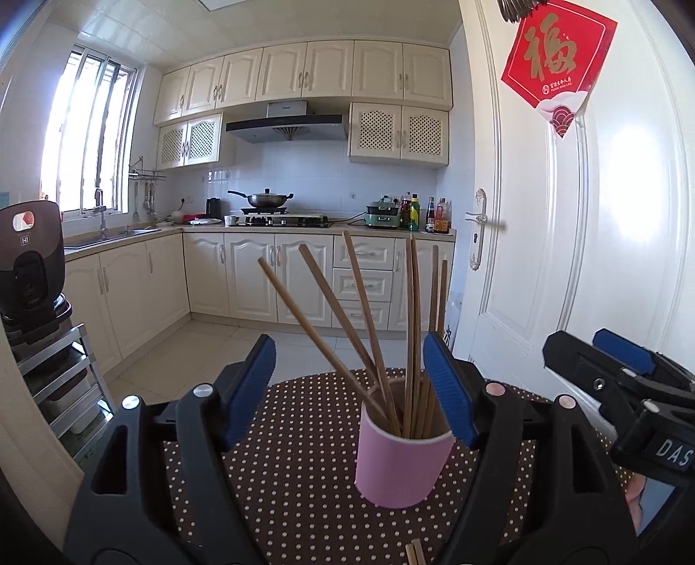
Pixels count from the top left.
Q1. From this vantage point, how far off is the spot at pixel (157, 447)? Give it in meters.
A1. I'd estimate 0.052 meters.

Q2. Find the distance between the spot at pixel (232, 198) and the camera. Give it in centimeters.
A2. The camera is 220.5 centimeters from the spot at pixel (232, 198).

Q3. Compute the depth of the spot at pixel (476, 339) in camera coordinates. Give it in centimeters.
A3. 74.9 centimeters.

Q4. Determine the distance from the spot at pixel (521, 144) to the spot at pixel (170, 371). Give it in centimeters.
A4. They're about 188.9 centimeters apart.

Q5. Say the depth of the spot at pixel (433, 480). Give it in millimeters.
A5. 168 millimeters from the camera.

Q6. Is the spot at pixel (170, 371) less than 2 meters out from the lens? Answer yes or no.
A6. Yes

